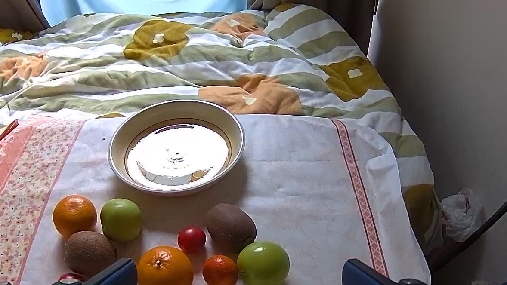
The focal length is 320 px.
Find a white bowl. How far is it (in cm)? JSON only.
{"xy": [176, 147], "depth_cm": 48.9}
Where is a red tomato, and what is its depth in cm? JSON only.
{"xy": [193, 238], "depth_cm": 36.7}
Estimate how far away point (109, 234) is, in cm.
36.1
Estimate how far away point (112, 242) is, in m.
0.39
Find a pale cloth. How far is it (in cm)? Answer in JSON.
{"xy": [291, 180], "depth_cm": 45.6}
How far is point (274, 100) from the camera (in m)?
0.86
